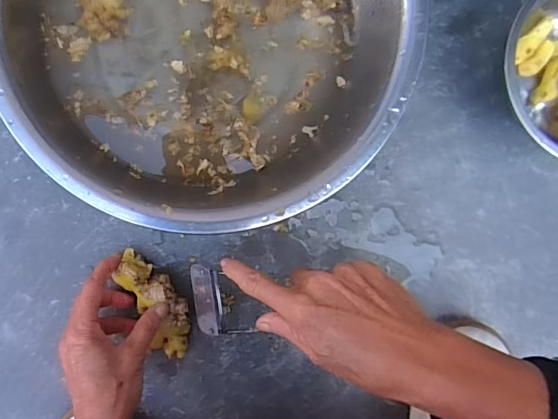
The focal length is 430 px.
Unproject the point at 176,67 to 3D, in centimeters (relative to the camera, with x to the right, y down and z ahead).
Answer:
(-9.0, -12.3, 35.3)

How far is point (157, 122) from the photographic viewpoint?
0.355 metres

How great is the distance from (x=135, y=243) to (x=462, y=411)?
0.275m

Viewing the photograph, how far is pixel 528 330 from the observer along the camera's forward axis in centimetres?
50.2

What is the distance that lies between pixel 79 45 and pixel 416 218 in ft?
1.166

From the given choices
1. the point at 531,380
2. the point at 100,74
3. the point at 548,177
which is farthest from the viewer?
the point at 548,177

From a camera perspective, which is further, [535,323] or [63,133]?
[535,323]

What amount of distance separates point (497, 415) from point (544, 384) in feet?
0.111

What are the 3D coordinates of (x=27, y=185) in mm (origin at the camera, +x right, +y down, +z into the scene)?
(-235, -22, 365)

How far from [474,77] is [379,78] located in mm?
151

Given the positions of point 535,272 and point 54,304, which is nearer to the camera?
point 54,304

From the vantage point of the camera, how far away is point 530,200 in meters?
0.487

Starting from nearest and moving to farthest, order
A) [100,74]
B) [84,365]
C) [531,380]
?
[531,380] < [84,365] < [100,74]

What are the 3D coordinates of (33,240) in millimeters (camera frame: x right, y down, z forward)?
(-231, 29, 372)

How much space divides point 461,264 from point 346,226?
0.122 m

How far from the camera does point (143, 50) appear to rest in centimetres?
36.3

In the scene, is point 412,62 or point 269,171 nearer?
point 412,62

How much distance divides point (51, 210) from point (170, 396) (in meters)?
0.211

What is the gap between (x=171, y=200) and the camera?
14.28 inches

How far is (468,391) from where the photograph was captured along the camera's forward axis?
0.278 meters

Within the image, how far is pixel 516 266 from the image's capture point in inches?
19.27

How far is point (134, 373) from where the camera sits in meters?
0.330

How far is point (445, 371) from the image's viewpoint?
0.284m
